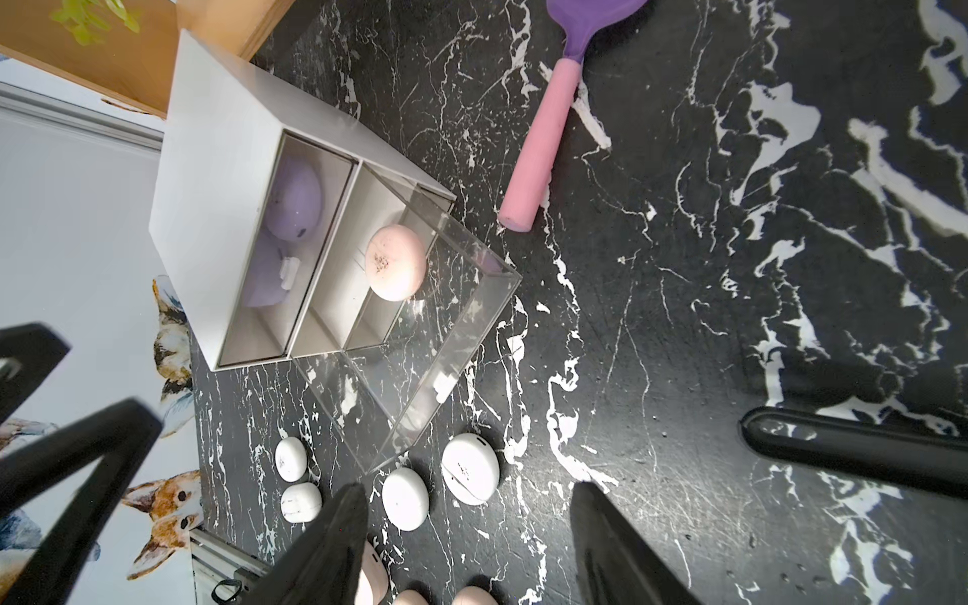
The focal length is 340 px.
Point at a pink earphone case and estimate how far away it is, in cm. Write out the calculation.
Location: (397, 261)
Endpoints: (365, 262), (425, 262)
Size in pixels = 425 - 365 = 60 px
Actual size ≈ 4.2 cm
Distance from the camera = focal length × actual size / size in pixels = 340 × 4.2 / 60 = 23.8 cm
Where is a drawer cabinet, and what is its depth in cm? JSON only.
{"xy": [208, 173], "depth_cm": 22.7}
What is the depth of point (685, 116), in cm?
19.5
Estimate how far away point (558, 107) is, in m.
0.220
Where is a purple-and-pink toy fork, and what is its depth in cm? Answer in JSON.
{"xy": [540, 146], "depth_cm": 22.5}
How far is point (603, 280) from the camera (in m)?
0.222
